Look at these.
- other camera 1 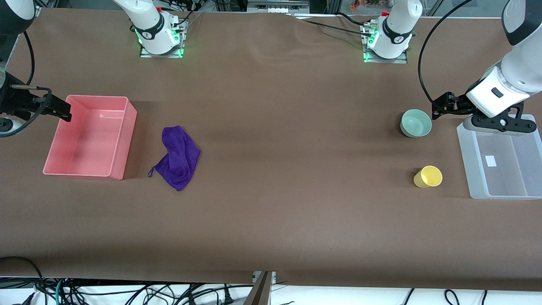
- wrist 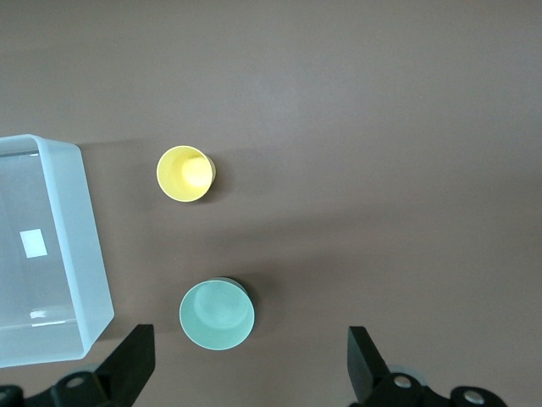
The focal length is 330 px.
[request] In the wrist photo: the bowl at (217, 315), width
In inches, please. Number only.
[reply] 4.6
